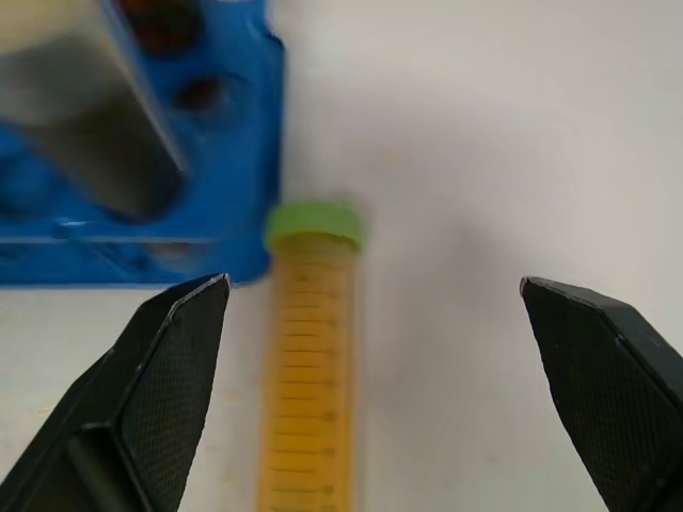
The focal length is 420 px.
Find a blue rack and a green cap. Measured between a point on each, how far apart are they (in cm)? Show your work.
Blue rack: pixel (93, 255), depth ≈ 14.8 cm
Green cap: pixel (321, 218), depth ≈ 14.0 cm
Offset across the image ≈ 8.2 cm
Depth offset = 14.8 - 14.0 = 0.8 cm
Straight-line distance = √(offset across the image² + depth offset²) = √(8.2² + 0.8²) = 8.2 cm
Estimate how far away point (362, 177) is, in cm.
17.3
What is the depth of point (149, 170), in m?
0.107
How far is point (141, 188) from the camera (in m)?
0.110
